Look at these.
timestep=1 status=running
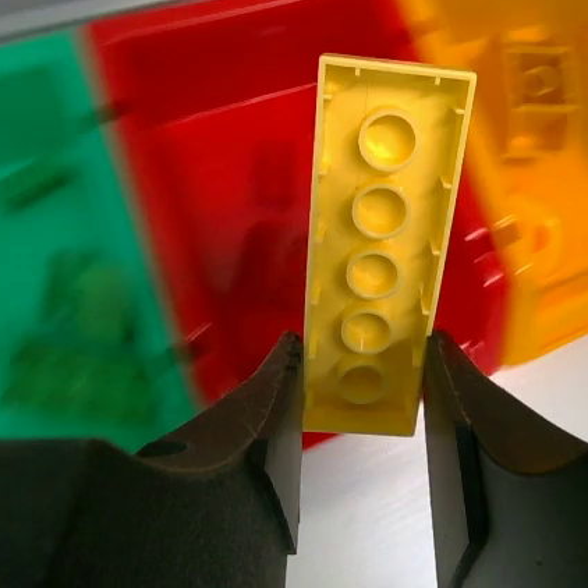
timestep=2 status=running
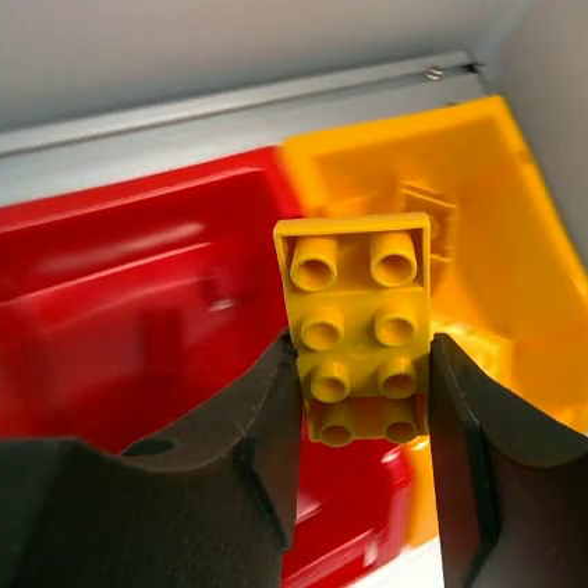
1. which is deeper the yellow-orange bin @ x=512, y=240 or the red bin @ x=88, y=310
The yellow-orange bin
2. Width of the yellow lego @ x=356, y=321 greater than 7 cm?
No
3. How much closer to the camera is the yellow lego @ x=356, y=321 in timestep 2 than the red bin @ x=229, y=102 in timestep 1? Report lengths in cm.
15.0 cm
